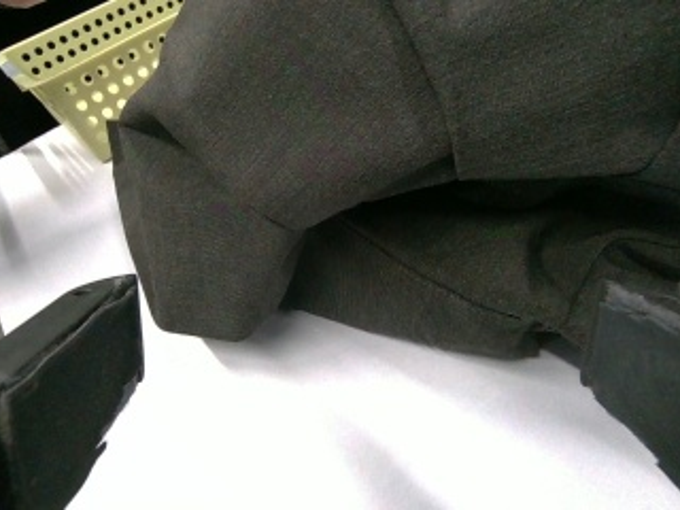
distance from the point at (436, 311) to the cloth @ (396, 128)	9.3 cm.
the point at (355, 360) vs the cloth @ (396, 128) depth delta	6.6 cm.
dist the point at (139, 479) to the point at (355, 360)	10.5 cm.
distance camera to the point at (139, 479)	19.0 cm.
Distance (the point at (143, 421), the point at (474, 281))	16.2 cm.
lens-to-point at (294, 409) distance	19.5 cm.
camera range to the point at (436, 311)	20.2 cm.
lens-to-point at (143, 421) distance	20.9 cm.
